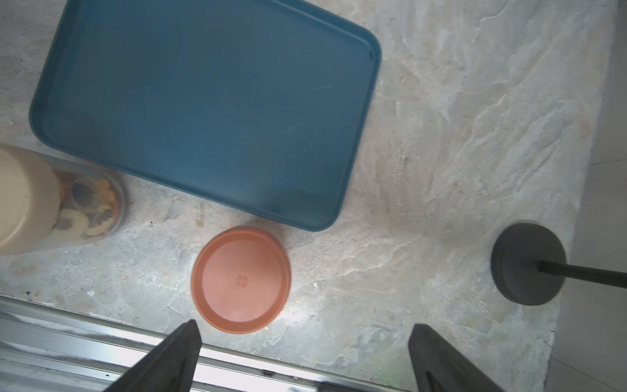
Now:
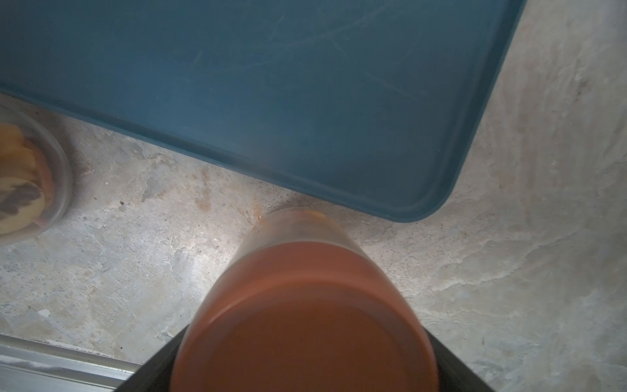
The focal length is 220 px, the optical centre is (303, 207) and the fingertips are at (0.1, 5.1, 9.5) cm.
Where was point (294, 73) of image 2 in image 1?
[251, 154]
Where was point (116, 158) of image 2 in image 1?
[151, 197]
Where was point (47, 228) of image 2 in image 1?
[105, 237]
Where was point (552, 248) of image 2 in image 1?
[407, 248]
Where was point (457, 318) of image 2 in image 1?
[356, 294]
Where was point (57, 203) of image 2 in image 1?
[117, 221]
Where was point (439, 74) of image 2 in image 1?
[329, 154]
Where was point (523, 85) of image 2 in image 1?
[375, 159]
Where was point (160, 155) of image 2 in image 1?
[177, 195]
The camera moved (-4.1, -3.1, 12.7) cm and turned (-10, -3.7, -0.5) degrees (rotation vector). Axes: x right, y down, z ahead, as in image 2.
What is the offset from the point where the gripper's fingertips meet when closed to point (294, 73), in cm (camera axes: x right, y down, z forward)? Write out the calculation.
Same point in image 1: (251, 154)
Lens distortion: small, but non-square pixels can throw off triangulation
Estimated depth ≈ 14.8 cm
Right of the camera ≈ -0.7 cm
Down from the camera ≈ -8.4 cm
From the fingertips = (right, down, depth) - fingertips = (-0.7, -8.4, 14.8) - (0.1, 5.1, 9.5) = (-0.8, -13.5, 5.3) cm
Would closing now pinch that exact spot? no
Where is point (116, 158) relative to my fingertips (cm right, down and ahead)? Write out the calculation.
Same point in image 1: (151, 197)
Lens distortion: small
With the camera's turn undone = (151, 197) rotated by (10, 3.7, 0.5) degrees = (168, 158)
Disparity in x = 168 - 116 = 52 px
Pixels from centre = 168 - 303 = -135 px
Depth = (focal length · move right - pixels from centre · move ahead) / disparity = (220 · (-4.1) - (-135) · 12.7) / 52 = (-902 - (-1714.5)) / 52 = 812.5 / 52 = 15.6 cm
Right of the camera ≈ -13.3 cm
Down from the camera ≈ -3.3 cm
From the fingertips = (right, down, depth) - fingertips = (-13.3, -3.3, 15.6) - (0.1, 5.1, 9.5) = (-13.4, -8.4, 6.1) cm
Would closing now pinch that exact spot? no
